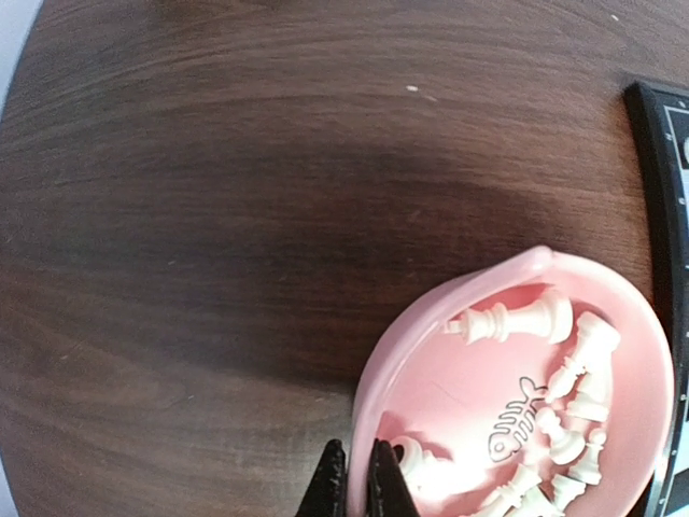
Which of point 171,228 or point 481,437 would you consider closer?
point 481,437

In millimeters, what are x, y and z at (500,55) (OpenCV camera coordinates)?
(69, -101, 142)

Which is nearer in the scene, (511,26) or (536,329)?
(536,329)

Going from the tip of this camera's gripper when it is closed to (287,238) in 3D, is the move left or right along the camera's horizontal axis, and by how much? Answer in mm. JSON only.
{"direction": "left", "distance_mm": 28}

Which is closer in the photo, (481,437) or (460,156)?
(481,437)

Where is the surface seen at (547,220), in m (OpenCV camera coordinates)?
(0.084, -0.021, 0.140)

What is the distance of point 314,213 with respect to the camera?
0.474ft

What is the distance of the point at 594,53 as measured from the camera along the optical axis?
140mm

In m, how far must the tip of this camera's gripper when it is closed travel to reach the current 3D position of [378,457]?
0.014

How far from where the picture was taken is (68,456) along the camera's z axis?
14.9 cm

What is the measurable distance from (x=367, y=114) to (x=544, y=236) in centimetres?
9.2

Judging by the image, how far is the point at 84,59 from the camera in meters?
0.152

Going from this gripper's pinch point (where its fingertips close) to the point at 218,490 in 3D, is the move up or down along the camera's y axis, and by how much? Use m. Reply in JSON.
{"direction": "down", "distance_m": 0.055}

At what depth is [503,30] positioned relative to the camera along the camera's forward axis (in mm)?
142

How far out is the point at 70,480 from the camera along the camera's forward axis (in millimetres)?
149

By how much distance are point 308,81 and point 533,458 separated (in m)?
0.185

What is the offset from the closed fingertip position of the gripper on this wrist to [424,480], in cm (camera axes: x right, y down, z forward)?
(2.5, 2.5, 2.3)

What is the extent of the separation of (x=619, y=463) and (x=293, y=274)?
15.8 centimetres

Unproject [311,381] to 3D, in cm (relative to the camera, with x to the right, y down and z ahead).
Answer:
(-1.8, 4.7, 14.4)

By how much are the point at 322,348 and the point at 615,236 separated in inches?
5.63

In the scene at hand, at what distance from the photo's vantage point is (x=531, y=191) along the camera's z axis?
14.1 centimetres

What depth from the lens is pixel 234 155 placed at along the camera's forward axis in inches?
5.76

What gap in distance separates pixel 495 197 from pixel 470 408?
8.5 cm

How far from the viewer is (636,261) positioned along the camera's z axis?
0.138 metres

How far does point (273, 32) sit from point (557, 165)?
147 millimetres
